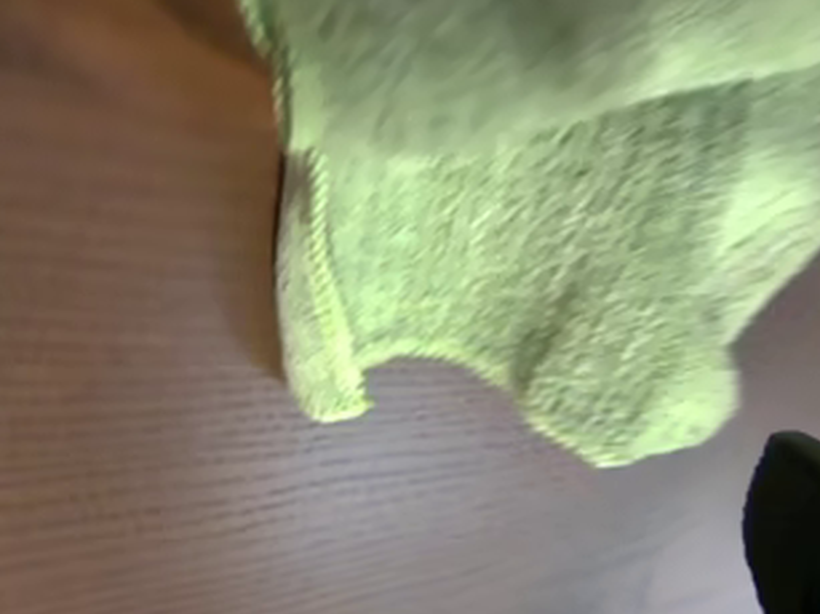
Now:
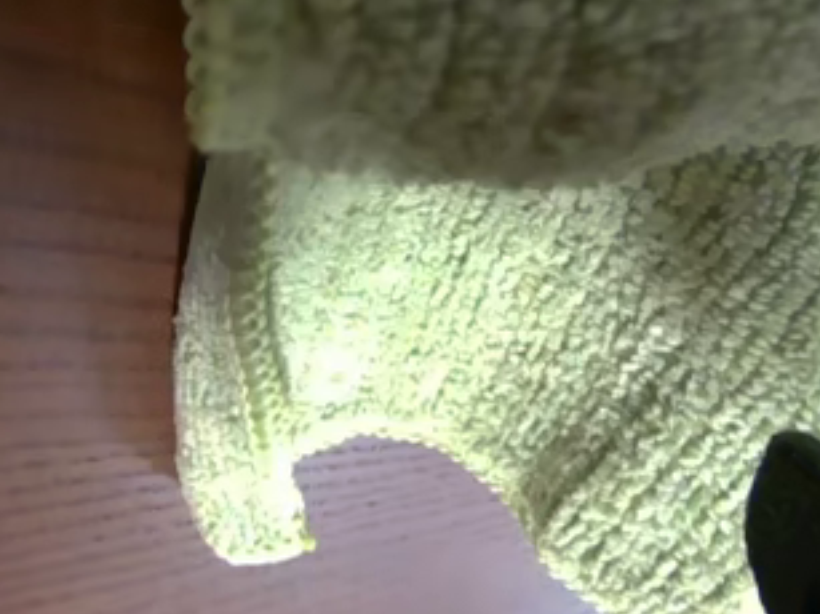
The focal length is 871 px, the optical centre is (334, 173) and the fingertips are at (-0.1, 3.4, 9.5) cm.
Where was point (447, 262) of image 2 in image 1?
[440, 228]
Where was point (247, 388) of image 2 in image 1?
[320, 298]
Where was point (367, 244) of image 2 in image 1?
[385, 218]
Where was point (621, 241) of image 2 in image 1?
[539, 198]
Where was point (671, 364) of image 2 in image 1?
[579, 269]
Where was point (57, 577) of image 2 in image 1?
[215, 444]
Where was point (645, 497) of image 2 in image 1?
[578, 360]
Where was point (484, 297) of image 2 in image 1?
[466, 248]
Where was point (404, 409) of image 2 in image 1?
[428, 334]
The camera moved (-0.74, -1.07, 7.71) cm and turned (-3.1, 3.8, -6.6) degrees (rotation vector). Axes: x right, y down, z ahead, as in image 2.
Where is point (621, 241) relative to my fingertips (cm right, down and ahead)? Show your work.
Match in image 1: (539, 198)
Lens distortion: small
Without the rotation = (539, 198) rotated by (3.1, -3.8, 6.6) degrees = (477, 171)
Disparity in x = 477 − 621 = -144 px
Pixels from centre = 477 − 334 = 143 px
Depth = (focal length × move right − pixels from centre × move ahead) ÷ disparity = (871 × (-0.74) − 143 × 7.71) ÷ (-144) = (-644.54 − 1102.53) ÷ (-144) = -1747.07 ÷ (-144) = 12.1 cm
Right of the camera = (x − centre x) × depth ÷ focal length = (621 − 334) × 12.1 ÷ 871 = 4.0 cm
Down from the camera = (y − centre y) × depth ÷ focal length = (241 − 173) × 12.1 ÷ 871 = 0.9 cm
Offset = (right, down, depth) − fingertips = (4.0, 0.9, 12.1) − (-0.1, 3.4, 9.5) = (4.1, -2.5, 2.6) cm
Is that point where the fingertips would close? no
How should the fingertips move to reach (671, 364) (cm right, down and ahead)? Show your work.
Match in image 1: (579, 269)
Lens distortion: small
Without the rotation = (579, 269) rotated by (3.1, -3.8, 6.6) degrees = (507, 244)
Disparity in x = 507 − 671 = -164 px
Pixels from centre = 507 − 334 = 173 px
Depth = (focal length × move right − pixels from centre × move ahead) ÷ disparity = (871 × (-0.74) − 173 × 7.71) ÷ (-164) = (-644.54 − 1333.83) ÷ (-164) = -1978.37 ÷ (-164) = 12.1 cm
Right of the camera = (x − centre x) × depth ÷ focal length = (671 − 334) × 12.1 ÷ 871 = 4.7 cm
Down from the camera = (y − centre y) × depth ÷ focal length = (364 − 173) × 12.1 ÷ 871 = 2.7 cm
Offset = (right, down, depth) − fingertips = (4.7, 2.7, 12.1) − (-0.1, 3.4, 9.5) = (4.8, -0.7, 2.6) cm
Is that point where the fingertips would close? no
